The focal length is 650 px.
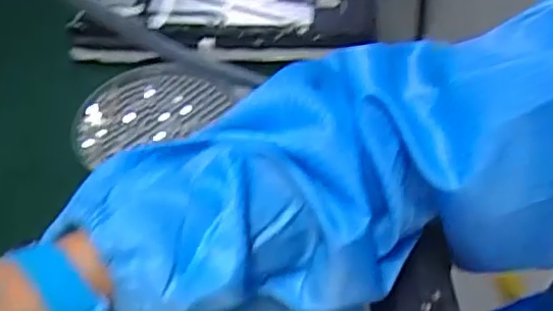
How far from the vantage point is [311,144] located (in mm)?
294

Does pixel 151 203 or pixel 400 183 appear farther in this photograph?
pixel 400 183

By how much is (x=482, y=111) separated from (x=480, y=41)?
4.0 centimetres

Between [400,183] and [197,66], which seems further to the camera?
[197,66]

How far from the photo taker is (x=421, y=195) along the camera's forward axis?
34.8 cm

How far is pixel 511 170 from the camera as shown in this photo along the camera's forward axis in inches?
11.90

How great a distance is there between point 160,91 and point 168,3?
9.3cm

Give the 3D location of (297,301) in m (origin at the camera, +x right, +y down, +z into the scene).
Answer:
(0.009, 0.071, 0.330)

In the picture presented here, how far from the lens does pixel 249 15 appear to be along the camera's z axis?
506 mm

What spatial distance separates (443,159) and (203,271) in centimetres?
12.5

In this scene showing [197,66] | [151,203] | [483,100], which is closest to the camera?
[151,203]

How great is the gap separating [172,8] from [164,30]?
25 millimetres

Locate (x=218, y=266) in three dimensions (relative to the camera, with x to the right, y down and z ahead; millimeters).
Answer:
(-25, 47, 280)

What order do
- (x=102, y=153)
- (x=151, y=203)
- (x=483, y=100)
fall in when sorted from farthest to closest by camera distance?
1. (x=102, y=153)
2. (x=483, y=100)
3. (x=151, y=203)

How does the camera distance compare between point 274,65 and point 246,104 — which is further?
point 274,65

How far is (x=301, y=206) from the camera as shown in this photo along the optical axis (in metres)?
0.310

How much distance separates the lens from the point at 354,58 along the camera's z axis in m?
0.346

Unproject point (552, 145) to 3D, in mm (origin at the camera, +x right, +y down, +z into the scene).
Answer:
(118, -5, 296)

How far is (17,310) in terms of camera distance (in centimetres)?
24.3

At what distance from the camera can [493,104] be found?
0.302m

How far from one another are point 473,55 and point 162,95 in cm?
23.3

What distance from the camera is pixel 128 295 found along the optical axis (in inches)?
10.67

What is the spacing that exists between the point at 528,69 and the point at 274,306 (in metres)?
0.164
